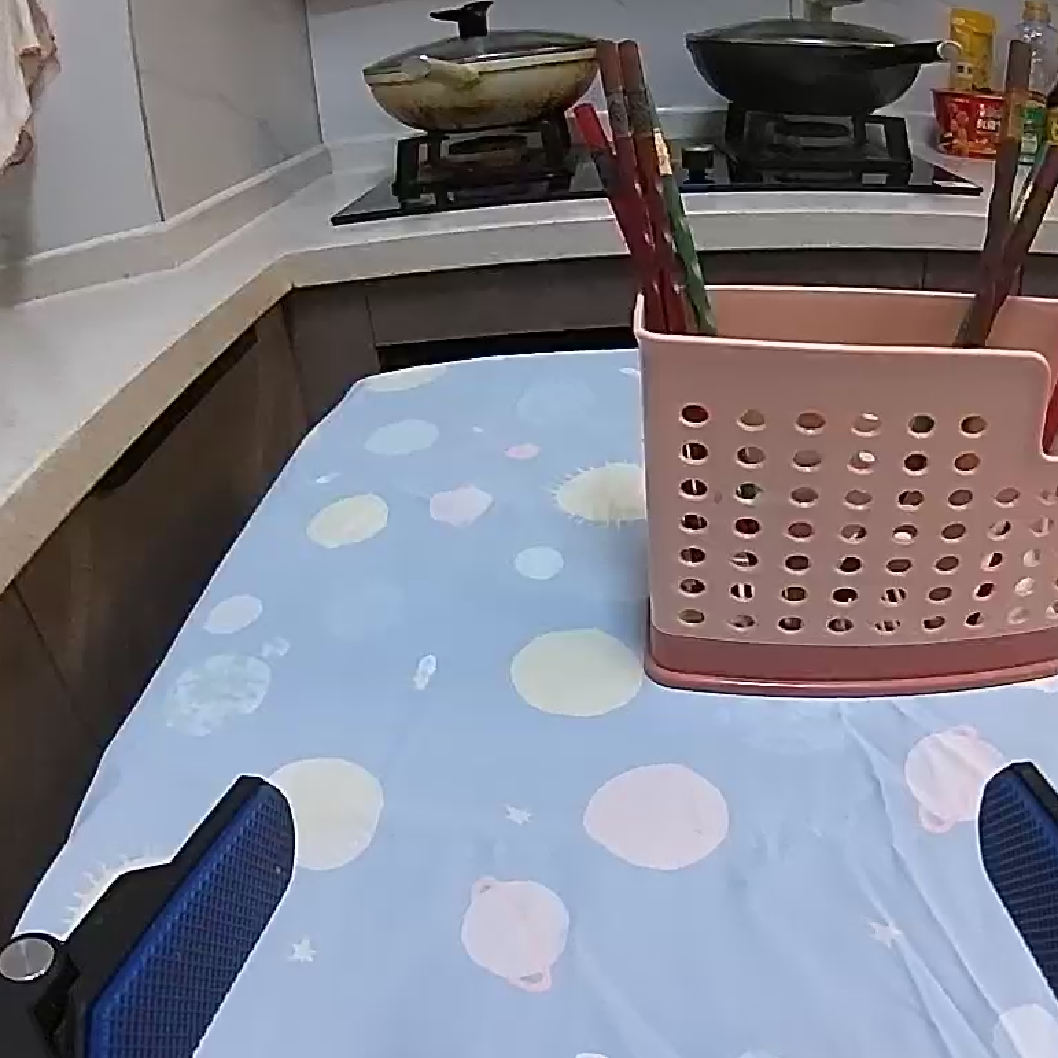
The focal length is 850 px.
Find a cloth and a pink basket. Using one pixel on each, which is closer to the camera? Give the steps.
Cloth: at (13, 36), depth ≈ 60.2 cm
Pink basket: at (859, 512), depth ≈ 28.5 cm
Depths: 28.5 < 60.2
Closer: pink basket
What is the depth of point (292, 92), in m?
1.113
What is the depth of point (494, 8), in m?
1.153
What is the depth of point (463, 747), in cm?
31.0
